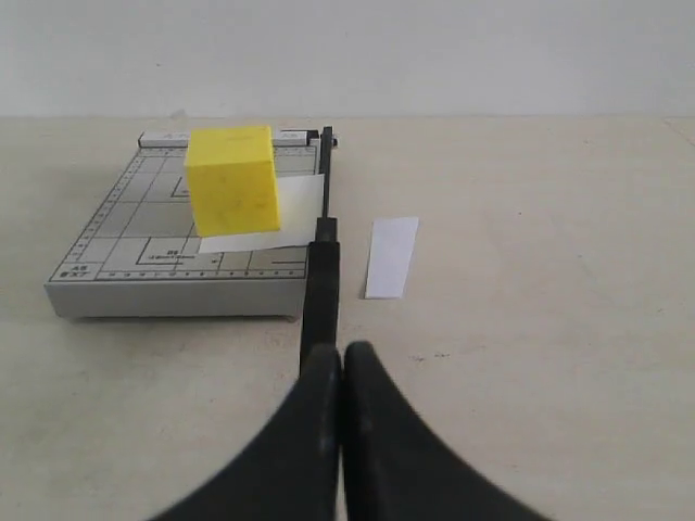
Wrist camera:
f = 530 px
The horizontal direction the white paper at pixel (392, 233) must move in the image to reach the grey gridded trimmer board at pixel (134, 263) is left.
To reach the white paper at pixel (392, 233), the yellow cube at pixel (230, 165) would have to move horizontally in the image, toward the right.
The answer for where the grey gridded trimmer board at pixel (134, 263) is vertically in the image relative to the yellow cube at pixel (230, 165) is down.
